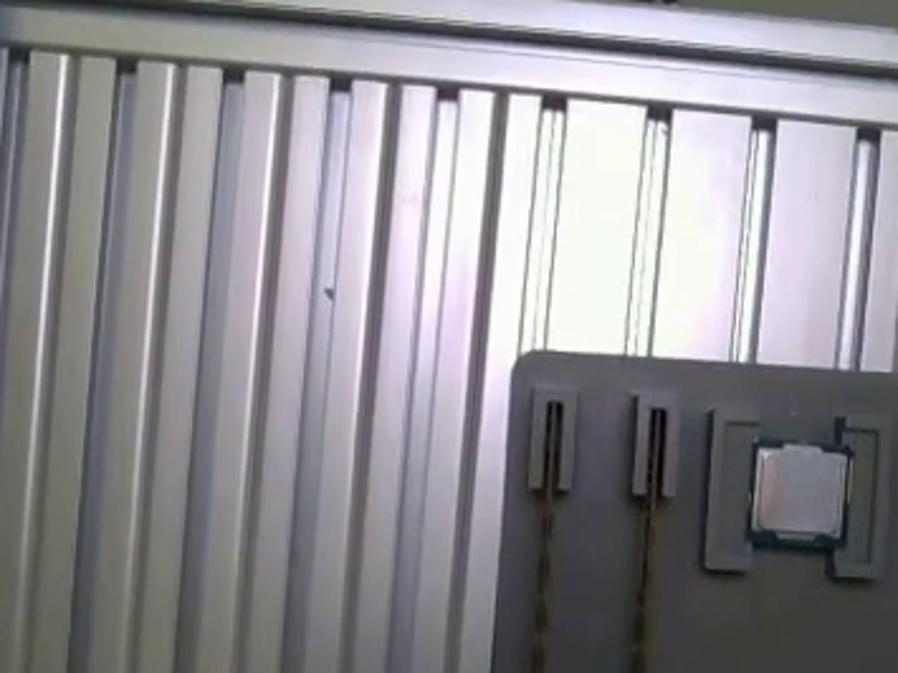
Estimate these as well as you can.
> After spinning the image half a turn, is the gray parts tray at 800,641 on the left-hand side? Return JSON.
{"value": "yes"}
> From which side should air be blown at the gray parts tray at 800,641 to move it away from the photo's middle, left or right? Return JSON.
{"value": "left"}
